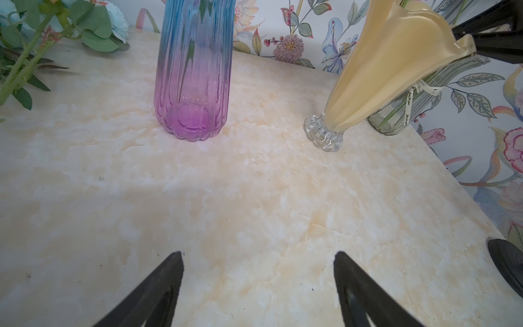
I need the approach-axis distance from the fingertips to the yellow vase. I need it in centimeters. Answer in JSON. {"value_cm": 19.0}
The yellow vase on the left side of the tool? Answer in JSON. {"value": false}
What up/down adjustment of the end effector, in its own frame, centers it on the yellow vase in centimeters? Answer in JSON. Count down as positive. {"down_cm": -10.4}
